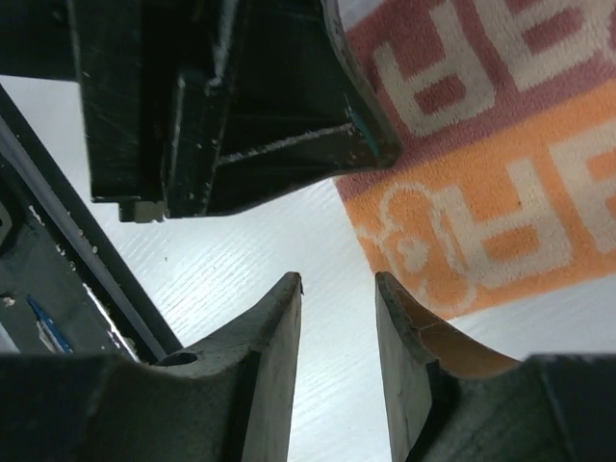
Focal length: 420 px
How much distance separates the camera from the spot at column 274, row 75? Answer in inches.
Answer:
Approximately 4.2 inches
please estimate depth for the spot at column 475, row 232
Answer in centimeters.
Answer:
Approximately 15.3 centimeters
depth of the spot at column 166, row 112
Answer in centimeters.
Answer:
Approximately 9.4 centimeters
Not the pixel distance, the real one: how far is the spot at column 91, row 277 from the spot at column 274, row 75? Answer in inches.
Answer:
Approximately 10.0 inches
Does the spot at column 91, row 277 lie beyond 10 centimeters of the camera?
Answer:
Yes
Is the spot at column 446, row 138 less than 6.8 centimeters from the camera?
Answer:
No
